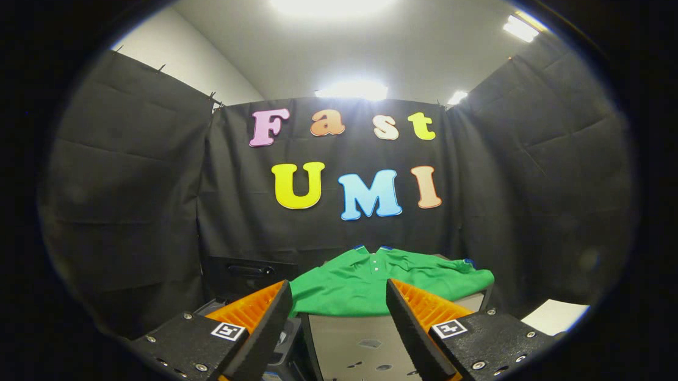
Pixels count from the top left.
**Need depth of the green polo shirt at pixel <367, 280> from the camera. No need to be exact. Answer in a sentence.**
Along the camera's viewing axis, the green polo shirt at pixel <367, 280> is 16 inches out.

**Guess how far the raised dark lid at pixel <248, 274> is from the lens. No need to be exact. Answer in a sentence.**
The z-distance from the camera to the raised dark lid at pixel <248, 274> is 22 inches.

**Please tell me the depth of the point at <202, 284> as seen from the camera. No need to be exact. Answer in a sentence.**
The point at <202, 284> sits 32 inches from the camera.

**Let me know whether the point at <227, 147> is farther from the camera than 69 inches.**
no

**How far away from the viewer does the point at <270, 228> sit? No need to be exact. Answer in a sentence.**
The point at <270, 228> appears at a camera distance of 42 inches.

